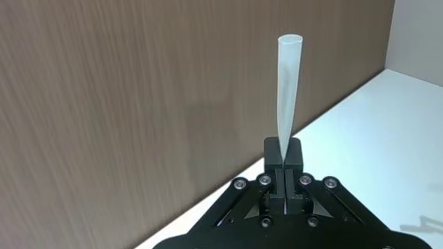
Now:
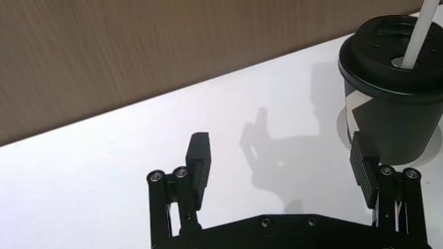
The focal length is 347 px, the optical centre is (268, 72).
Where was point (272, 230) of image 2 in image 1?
on the gripper
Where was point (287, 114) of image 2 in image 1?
out of view
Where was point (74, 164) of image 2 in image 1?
out of view
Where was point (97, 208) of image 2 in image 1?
out of view
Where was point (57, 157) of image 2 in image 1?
out of view
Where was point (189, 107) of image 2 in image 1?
out of view
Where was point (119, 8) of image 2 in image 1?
out of view
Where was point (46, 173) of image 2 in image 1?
out of view
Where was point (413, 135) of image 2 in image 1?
out of view
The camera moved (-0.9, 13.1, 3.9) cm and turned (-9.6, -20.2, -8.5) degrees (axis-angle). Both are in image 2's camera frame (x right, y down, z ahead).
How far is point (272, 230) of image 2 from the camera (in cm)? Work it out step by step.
Same point in image 1: it moves with the camera, so can't triangulate
Depth ≈ 11.5 cm
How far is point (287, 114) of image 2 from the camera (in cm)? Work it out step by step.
Same point in image 1: out of view, so can't triangulate
Depth ≈ 35.0 cm
